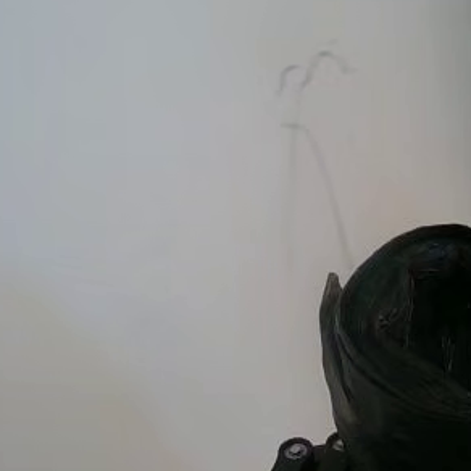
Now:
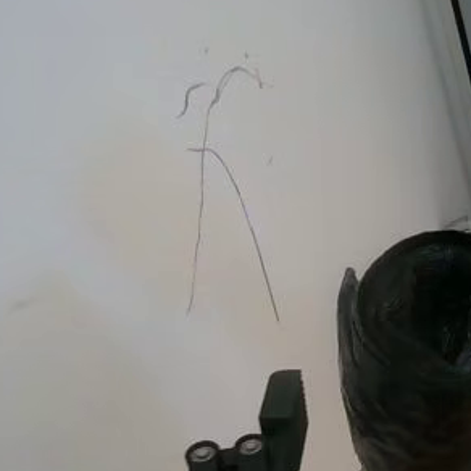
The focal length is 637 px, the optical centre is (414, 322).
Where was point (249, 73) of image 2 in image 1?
[336, 58]
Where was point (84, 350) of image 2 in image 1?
[198, 294]
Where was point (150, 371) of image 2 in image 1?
[248, 319]
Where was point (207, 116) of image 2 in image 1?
[299, 97]
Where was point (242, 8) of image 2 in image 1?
out of view
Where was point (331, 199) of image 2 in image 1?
[402, 180]
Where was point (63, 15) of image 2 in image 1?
[190, 3]
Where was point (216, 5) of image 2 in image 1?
out of view
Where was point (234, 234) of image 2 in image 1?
[319, 205]
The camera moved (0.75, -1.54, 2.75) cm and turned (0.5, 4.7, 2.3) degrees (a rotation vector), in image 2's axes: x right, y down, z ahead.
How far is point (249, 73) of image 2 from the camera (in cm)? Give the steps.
In image 1: (336, 58)
Lens distortion: small
Corrected for the turn = (336, 58) rotated by (-0.5, -4.7, -2.3) degrees = (272, 65)
Disparity in x = 272 - 249 = 23 px
Pixels from centre = 272 - 414 = -142 px
Depth = (focal length * move right - pixels from centre * move ahead) / disparity = (637 * 0.75 - (-142) * 2.75) / 23 = (477.75 - (-390.5)) / 23 = 868.25 / 23 = 37.8 cm
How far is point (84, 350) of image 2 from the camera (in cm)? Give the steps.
In image 1: (198, 294)
Lens distortion: small
Corrected for the turn = (198, 294) rotated by (-0.5, -4.7, -2.3) degrees = (137, 309)
Disparity in x = 137 - 84 = 53 px
Pixels from centre = 137 - 414 = -277 px
Depth = (focal length * move right - pixels from centre * move ahead) / disparity = (637 * 0.75 - (-277) * 2.75) / 53 = (477.75 - (-761.75)) / 53 = 1239.5 / 53 = 23.4 cm
